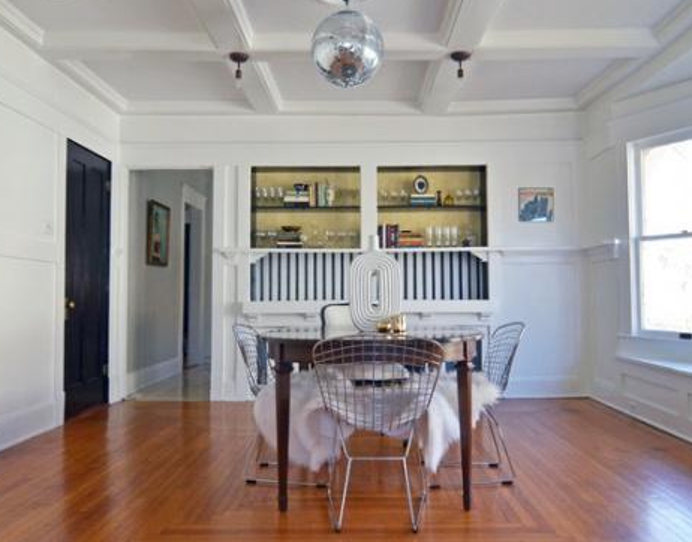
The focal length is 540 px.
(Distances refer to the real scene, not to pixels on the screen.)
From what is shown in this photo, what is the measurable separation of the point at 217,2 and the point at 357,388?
95.2 inches

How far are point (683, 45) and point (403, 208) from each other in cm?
271

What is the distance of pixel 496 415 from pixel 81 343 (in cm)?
364

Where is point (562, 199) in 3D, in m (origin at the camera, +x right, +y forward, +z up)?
(2.17, 5.35, 0.71)

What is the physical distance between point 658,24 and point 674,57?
271 millimetres

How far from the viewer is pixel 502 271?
5325mm

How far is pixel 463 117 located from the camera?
5.40m

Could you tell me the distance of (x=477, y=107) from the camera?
526cm

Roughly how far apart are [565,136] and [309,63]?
272 centimetres

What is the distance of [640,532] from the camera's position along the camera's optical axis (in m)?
2.28

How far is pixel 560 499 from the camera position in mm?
2660

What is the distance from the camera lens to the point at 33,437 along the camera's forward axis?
393cm

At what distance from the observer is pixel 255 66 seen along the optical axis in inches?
166

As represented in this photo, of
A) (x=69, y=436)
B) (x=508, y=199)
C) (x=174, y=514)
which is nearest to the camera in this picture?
(x=174, y=514)

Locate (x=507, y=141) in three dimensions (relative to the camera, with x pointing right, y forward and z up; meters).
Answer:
(1.62, 5.38, 1.30)

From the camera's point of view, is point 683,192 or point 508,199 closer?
point 683,192

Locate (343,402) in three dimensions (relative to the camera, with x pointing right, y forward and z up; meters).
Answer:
(-0.01, 2.55, -0.62)

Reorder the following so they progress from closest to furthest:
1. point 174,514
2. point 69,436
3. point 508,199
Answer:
1. point 174,514
2. point 69,436
3. point 508,199

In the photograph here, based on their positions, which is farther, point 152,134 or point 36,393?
point 152,134

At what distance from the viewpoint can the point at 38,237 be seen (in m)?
4.11

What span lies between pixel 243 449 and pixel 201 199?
5.35m

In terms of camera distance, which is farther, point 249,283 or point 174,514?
point 249,283

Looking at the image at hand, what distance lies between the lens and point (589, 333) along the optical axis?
5259 mm
